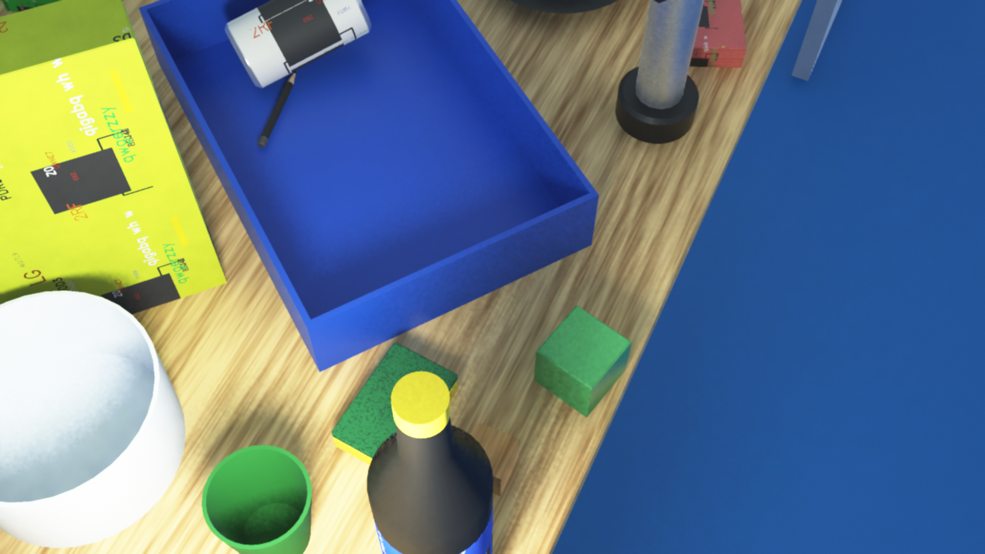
- What's the distance to the block @ <581, 360> from the camera position?
a) 2443 mm b) 1455 mm c) 866 mm
- c
- At what distance from the camera does the bottle @ <430, 477> appear?
a) 1156 mm b) 625 mm c) 2140 mm d) 3959 mm
- b
- Give the depth of the pencil @ <276, 111> relative to the camera.
a) 2072 mm b) 4096 mm c) 530 mm d) 1048 mm
- d
- is the spot at <747, 188> closer than 3300 mm to the camera
a) No b) Yes
- b
- Please tell me whether the spot at <435, 472> or the spot at <200, 185> is farther from the camera.
a) the spot at <200, 185> b) the spot at <435, 472>
- a
- What's the depth of the can @ <294, 35> in this frame?
a) 1018 mm b) 2186 mm c) 474 mm d) 4693 mm
- a
- How far does the camera sit from the spot at <532, 326>?
a) 942 mm b) 2285 mm c) 1467 mm d) 605 mm
- a
